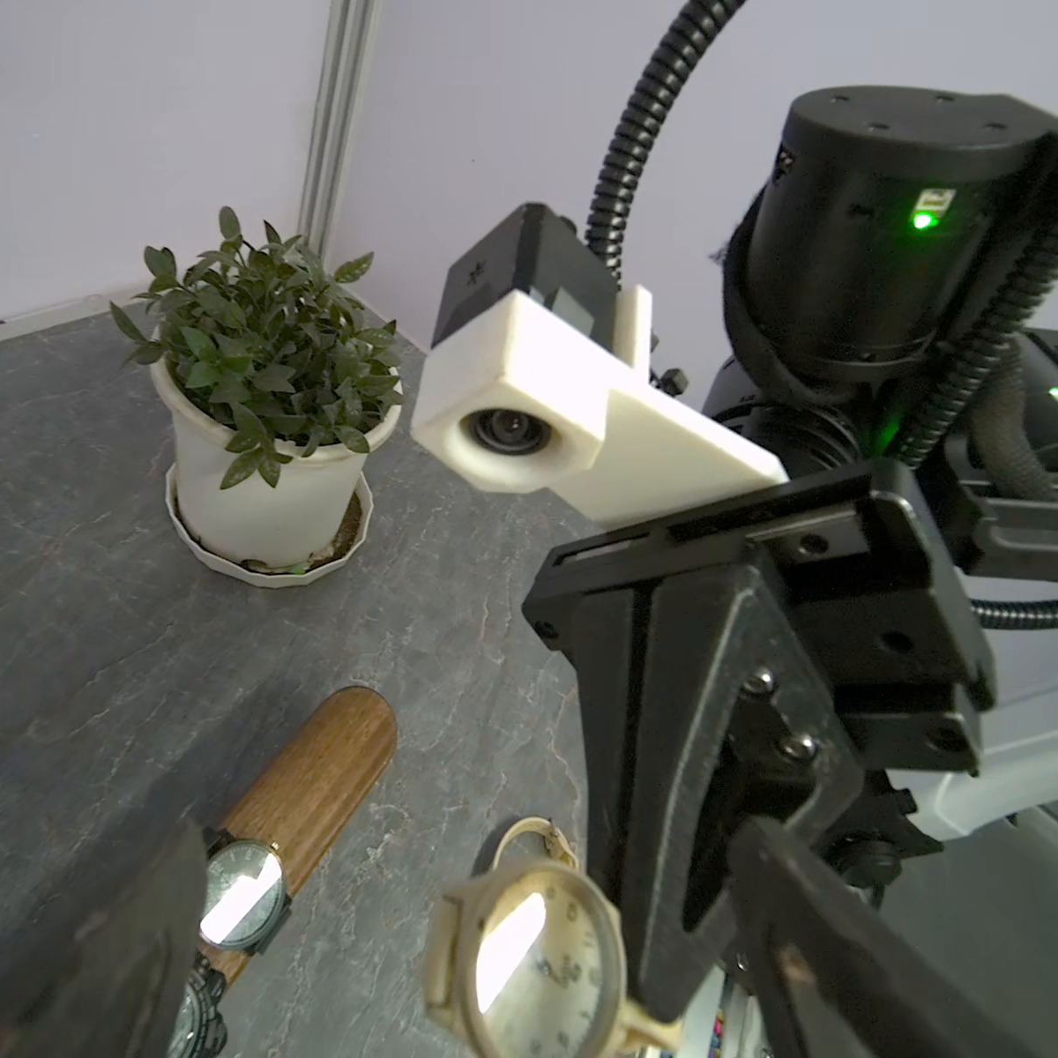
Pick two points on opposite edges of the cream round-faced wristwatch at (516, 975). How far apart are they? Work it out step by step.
Actual size ≈ 3.2 cm
Endpoints: (432, 1020), (620, 921)
Apparent size = sqrt((620 - 432)^2 + (1020 - 921)^2) = 212 px
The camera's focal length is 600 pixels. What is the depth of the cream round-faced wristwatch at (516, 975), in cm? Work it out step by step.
Distance from the camera = focal length * actual size / apparent size = 600 * 3.2 / 212 = 9.1 cm
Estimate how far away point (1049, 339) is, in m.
0.184
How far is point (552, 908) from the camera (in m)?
0.094
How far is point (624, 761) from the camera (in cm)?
10.8
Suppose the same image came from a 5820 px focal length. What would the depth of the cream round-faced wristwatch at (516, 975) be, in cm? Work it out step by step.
Distance from the camera = focal length * actual size / apparent size = 5820 * 3.2 / 212 = 87.8 cm
